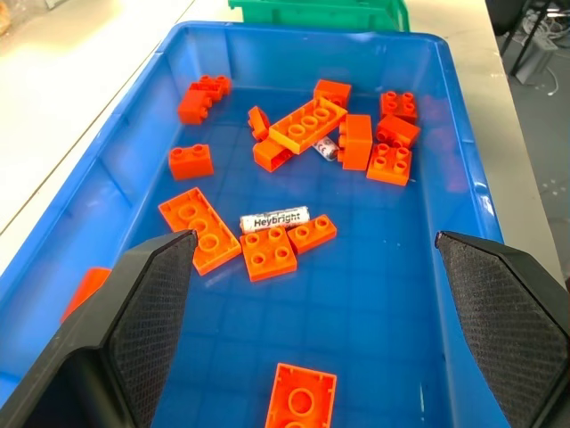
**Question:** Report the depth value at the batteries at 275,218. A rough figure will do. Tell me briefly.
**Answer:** The batteries at 275,218 sits 231 mm from the camera.

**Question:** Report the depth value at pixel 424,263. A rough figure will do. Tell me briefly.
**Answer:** Pixel 424,263 sits 223 mm from the camera.

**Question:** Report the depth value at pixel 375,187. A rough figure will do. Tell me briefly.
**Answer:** Pixel 375,187 sits 260 mm from the camera.

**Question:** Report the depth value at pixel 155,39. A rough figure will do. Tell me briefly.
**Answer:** Pixel 155,39 sits 406 mm from the camera.

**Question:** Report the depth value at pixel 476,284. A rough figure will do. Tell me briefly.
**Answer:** Pixel 476,284 sits 80 mm from the camera.

